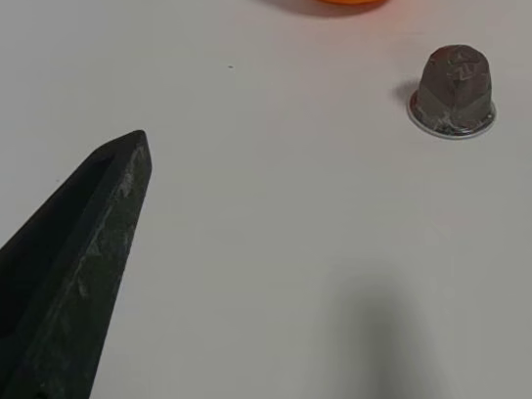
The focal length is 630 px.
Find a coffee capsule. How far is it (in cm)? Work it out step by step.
Pixel: (453, 91)
Endpoints: (443, 47), (455, 139)
Apparent size = √((455 − 443)² + (139 − 47)²) = 93 px
Actual size ≈ 4.2 cm
Depth = focal length × actual size / apparent size = 630 × 4.2 / 93 = 28.5 cm
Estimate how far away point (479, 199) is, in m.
0.26
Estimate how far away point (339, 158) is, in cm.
28.2
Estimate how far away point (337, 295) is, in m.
0.23
